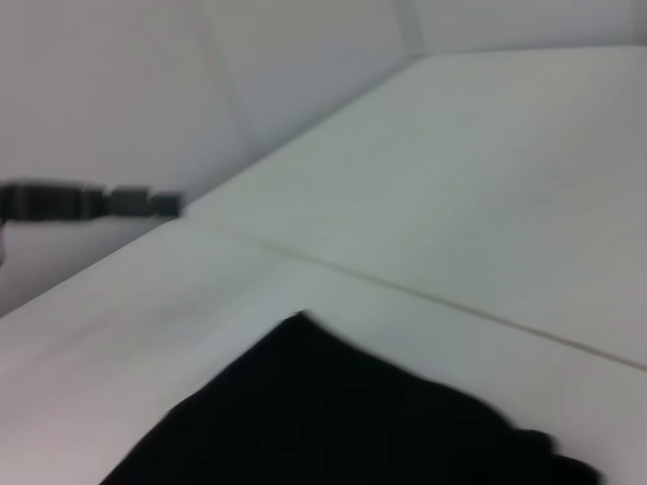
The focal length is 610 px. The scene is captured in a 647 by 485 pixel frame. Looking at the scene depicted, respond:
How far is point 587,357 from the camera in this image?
416mm

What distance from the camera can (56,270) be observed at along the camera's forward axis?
831 mm

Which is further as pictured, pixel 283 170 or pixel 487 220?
pixel 283 170

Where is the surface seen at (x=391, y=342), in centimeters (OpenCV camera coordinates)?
(4.9, 7.8, 48.7)

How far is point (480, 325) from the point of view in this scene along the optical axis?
47.2 centimetres

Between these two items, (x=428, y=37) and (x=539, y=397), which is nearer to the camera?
(x=539, y=397)

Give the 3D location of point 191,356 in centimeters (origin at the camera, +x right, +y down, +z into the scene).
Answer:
(-12.4, 10.1, 55.1)

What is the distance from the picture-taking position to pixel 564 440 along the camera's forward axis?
366 millimetres

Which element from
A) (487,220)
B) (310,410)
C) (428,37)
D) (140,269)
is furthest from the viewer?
(428,37)

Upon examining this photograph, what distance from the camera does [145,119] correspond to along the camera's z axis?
2.803 ft

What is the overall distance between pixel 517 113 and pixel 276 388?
0.510 meters

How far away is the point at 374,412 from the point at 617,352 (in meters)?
0.167

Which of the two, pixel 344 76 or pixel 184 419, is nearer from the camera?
pixel 184 419

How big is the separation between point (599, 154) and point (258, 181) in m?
0.447

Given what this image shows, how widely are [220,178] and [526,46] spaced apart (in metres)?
0.530

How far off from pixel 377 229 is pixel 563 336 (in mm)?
253

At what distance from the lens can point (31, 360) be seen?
0.632 meters

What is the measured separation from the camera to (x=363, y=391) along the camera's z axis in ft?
1.461

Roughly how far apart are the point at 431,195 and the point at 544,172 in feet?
0.391

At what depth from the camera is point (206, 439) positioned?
450 millimetres

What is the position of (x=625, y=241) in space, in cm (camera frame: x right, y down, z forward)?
(24.3, -0.1, 50.8)

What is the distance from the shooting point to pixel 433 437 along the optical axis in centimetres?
39.2

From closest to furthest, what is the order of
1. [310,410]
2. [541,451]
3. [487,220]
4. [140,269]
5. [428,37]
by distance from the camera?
[541,451] → [310,410] → [487,220] → [140,269] → [428,37]
